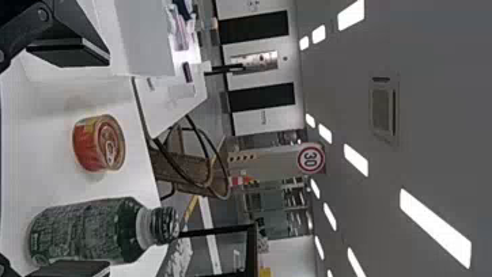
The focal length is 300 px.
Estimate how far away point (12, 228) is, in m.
0.26
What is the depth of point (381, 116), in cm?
390.1
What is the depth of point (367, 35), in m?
4.03
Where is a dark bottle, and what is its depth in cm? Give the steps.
Pixel: (84, 232)
Opposite edges: (28, 232), (181, 229)
Size in pixels = sqrt((181 - 28)^2 + (232 - 229)^2) = 153 px
Physical size ≈ 13.9 cm
Distance from the camera = focal length * physical size / size in pixels = 300 * 13.9 / 153 = 27.3 cm
